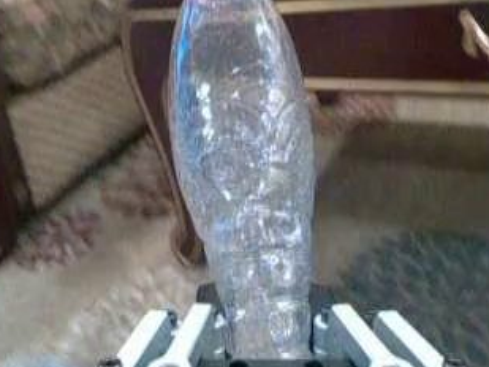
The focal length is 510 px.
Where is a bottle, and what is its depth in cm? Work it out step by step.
Pixel: (241, 133)
Endpoints: (171, 137), (308, 117)
Size in the image = sqrt((308 - 171)^2 + (137 - 117)^2) = 138 px
Physical size ≈ 5.0 cm
Depth = focal length * physical size / size in the image = 510 * 5.0 / 138 = 18.5 cm
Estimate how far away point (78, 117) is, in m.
1.369
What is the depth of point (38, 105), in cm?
126.6
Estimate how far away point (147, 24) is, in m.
0.918
